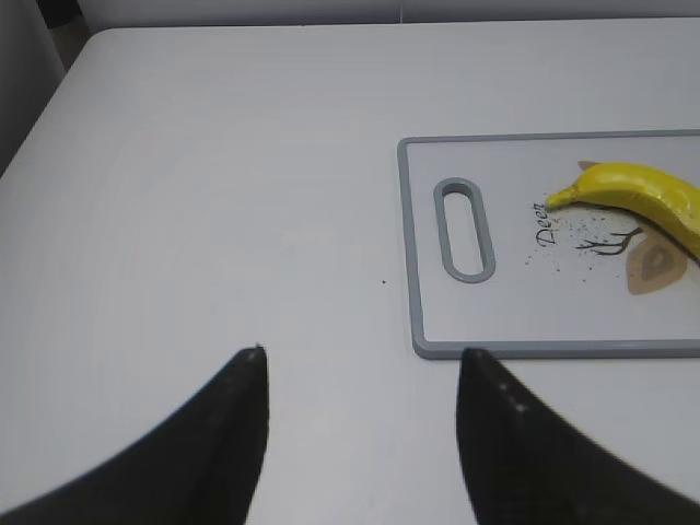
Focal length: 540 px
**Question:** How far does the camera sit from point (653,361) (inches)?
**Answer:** about 14.5 inches

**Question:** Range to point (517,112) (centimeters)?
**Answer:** about 53.6 centimeters

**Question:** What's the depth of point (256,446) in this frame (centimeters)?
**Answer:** about 10.8 centimeters

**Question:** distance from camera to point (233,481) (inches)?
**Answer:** about 3.7 inches

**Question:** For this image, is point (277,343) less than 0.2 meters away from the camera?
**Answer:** no

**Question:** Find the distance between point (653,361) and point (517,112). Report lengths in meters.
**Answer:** about 0.274 meters

